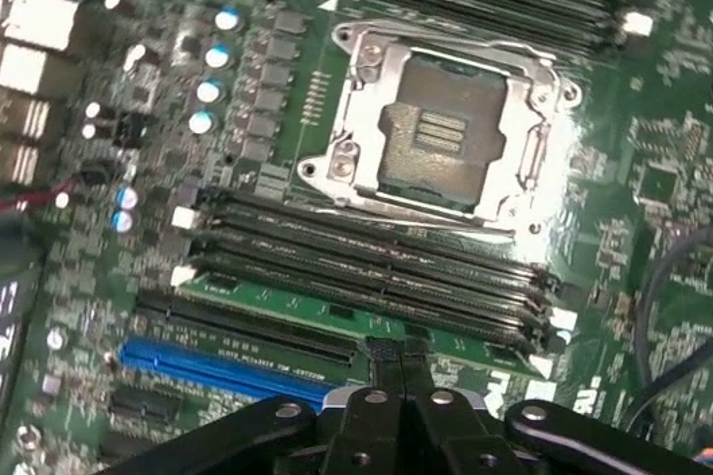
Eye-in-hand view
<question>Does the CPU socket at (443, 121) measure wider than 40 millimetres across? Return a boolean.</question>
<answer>True</answer>
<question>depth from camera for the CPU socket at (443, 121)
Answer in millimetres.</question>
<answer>Depth: 212 millimetres.</answer>
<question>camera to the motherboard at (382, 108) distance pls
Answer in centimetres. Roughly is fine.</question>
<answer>21 centimetres.</answer>
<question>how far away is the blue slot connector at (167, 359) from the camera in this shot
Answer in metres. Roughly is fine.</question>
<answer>The blue slot connector at (167, 359) sits about 0.21 metres away.</answer>
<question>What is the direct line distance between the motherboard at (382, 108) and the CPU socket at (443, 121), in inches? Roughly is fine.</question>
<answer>Roughly 1 inch.</answer>
